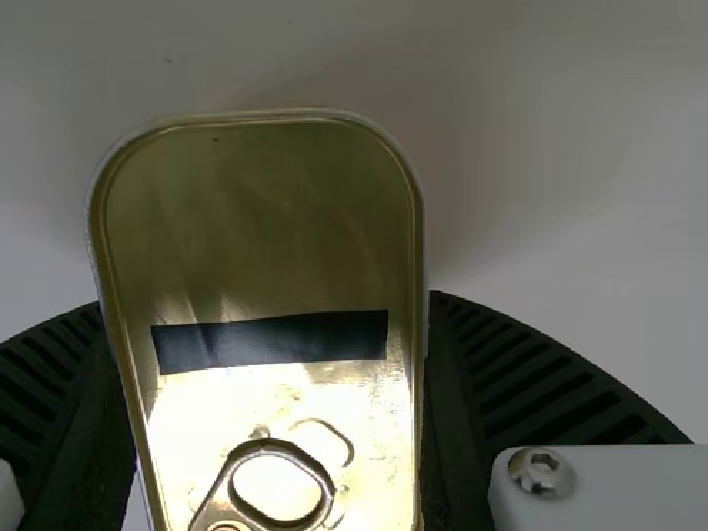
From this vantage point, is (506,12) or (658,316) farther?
(658,316)

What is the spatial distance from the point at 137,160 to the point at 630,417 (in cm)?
8.1

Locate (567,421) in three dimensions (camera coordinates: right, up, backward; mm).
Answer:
(30, -22, -79)

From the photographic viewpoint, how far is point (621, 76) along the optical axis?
0.435 ft

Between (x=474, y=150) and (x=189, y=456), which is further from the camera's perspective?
(x=474, y=150)

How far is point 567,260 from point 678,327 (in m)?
0.04

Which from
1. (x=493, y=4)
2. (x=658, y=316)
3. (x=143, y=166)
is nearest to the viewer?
(x=143, y=166)

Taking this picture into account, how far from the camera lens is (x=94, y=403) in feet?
0.27

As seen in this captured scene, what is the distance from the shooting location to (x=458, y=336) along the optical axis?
0.10m

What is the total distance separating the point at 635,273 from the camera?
0.15m

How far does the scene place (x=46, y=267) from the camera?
0.14m

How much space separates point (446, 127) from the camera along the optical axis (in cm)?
13.5

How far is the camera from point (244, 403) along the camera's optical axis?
10.9cm

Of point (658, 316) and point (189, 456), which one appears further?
point (658, 316)

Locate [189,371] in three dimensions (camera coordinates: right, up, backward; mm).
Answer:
(-32, -20, -106)

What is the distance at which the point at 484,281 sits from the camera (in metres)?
0.15

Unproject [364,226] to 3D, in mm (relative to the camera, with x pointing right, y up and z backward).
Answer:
(2, 7, -99)

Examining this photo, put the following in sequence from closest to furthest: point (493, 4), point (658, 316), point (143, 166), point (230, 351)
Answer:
point (143, 166) < point (230, 351) < point (493, 4) < point (658, 316)

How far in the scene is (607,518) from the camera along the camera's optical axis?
0.06m

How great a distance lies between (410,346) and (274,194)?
1.50 inches

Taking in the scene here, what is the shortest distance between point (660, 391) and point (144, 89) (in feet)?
0.53

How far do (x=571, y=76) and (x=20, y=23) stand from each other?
0.13m

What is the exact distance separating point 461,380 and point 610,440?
22 millimetres
